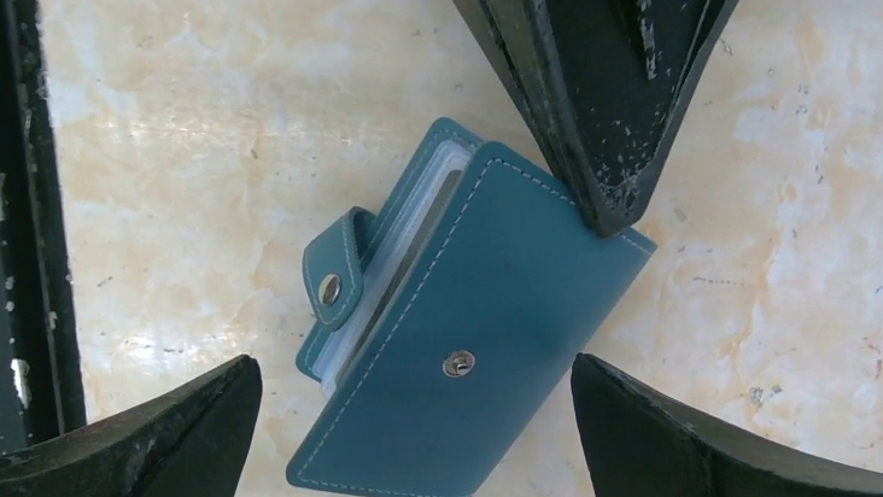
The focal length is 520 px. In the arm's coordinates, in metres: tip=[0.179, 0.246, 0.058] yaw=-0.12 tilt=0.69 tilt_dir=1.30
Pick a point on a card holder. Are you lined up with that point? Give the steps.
Card holder: at (466, 284)
Spot straight below the gripper: (415, 365)
Offset right in the image: about 0.009 m
Offset up in the image: about 0.027 m
Image right, in the arm's axes = (cos(yaw), sin(yaw)) = (cos(-0.12), sin(-0.12)) = (0.993, -0.120)
Image up, in the arm's axes = (-sin(yaw), cos(yaw)) = (0.120, 0.993)
Move = offset right * image right + offset up * image up = 0.009 * (0.993, -0.120) + 0.027 * (0.120, 0.993) = (0.012, 0.026) m
Goal = tip + move = (0.179, 0.246) + (0.012, 0.026) = (0.191, 0.272) m
Distance to move = sqrt(0.012^2 + 0.026^2) = 0.029 m
Lined up (within 0.02 m)? 0.029 >= 0.02, so no
